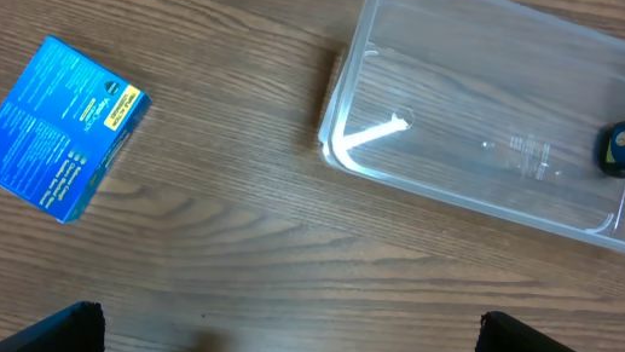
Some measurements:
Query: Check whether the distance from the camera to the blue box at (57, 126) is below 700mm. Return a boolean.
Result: true
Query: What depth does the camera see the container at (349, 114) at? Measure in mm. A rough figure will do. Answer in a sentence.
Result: Along the camera's viewing axis, the container at (349, 114) is 340mm out.
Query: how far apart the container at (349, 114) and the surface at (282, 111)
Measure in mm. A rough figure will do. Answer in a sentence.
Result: In the real scene, the container at (349, 114) and the surface at (282, 111) are separated by 58mm, point to point.
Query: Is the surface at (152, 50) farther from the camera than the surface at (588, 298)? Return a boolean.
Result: false
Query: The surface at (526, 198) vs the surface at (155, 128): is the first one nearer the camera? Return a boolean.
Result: false
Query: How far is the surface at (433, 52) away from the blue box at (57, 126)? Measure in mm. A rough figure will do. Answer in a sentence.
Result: Measured in 3D, the distance from the surface at (433, 52) to the blue box at (57, 126) is 310mm.
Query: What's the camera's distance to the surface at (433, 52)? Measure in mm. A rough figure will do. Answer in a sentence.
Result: The surface at (433, 52) is at a depth of 356mm.
